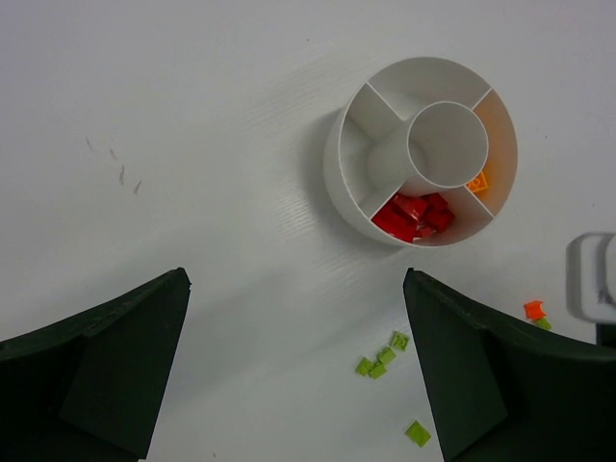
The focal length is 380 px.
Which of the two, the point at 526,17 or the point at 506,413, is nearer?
the point at 506,413

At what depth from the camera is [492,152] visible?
0.323m

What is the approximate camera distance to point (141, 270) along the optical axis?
343 millimetres

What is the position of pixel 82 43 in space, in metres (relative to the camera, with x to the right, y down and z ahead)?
(-0.206, -0.169, 0.336)

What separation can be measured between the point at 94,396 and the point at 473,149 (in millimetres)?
277

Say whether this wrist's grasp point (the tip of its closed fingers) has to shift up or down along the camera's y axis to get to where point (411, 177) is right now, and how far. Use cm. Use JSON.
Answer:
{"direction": "up", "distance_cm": 5.7}

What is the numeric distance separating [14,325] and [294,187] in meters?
0.276

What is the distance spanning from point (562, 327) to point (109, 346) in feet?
1.518

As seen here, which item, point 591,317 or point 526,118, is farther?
point 526,118

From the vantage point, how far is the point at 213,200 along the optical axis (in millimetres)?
353

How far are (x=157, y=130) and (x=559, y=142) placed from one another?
0.421 metres

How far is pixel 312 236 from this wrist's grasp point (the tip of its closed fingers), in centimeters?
21.9

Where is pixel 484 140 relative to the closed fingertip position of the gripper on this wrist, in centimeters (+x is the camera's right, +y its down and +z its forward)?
(13.1, -8.4, 12.1)

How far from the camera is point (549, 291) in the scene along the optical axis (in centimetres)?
40.9

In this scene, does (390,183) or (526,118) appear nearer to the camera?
(390,183)

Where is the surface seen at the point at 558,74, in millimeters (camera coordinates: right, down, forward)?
(272, -173, 411)

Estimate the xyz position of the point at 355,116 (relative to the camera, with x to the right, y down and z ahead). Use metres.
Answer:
(0.039, -0.102, 0.336)

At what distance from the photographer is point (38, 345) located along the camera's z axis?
0.077m

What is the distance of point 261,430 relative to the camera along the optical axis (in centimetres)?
36.0

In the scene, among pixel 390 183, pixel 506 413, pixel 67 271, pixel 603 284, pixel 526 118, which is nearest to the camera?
pixel 506 413

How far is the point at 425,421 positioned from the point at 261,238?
253 mm

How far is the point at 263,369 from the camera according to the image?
0.360 meters

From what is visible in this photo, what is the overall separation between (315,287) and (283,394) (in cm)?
10.7

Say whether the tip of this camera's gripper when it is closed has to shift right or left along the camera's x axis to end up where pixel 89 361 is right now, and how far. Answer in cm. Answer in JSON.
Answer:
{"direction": "left", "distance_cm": 4.3}

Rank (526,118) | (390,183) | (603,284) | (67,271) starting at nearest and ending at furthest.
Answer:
(603,284), (390,183), (67,271), (526,118)

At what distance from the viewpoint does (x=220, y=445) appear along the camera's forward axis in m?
0.354

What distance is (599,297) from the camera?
167 millimetres
